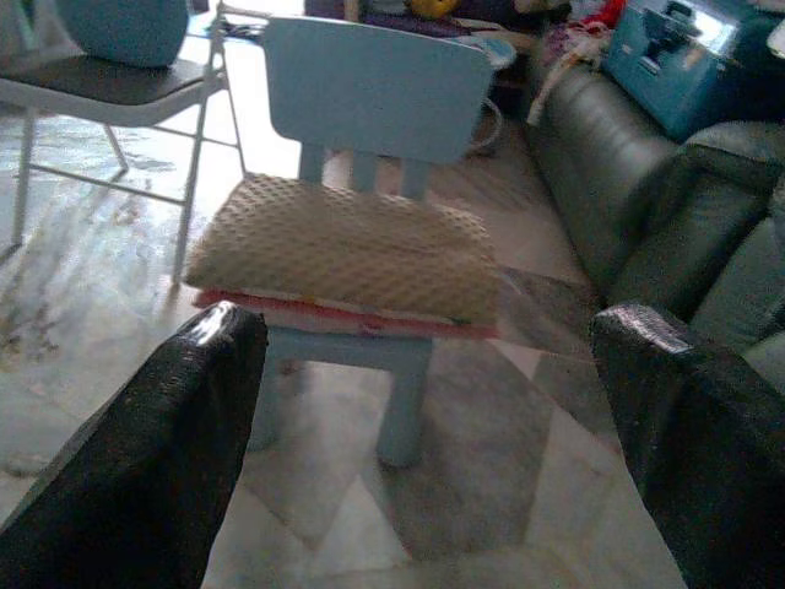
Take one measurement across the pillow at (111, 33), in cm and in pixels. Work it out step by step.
Actual size ≈ 23.7 cm
Opposite edges: (69, 33), (184, 33)
Size in the image = 184 - 69 = 115 px
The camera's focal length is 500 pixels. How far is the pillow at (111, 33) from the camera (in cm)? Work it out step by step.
Depth = focal length × actual size / size in the image = 500 × 23.7 / 115 = 103.0 cm
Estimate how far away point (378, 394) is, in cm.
101.3
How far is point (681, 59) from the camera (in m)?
1.111
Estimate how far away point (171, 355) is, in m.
0.074
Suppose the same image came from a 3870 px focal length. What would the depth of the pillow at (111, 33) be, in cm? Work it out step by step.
Depth = focal length × actual size / size in the image = 3870 × 23.7 / 115 = 797.6 cm
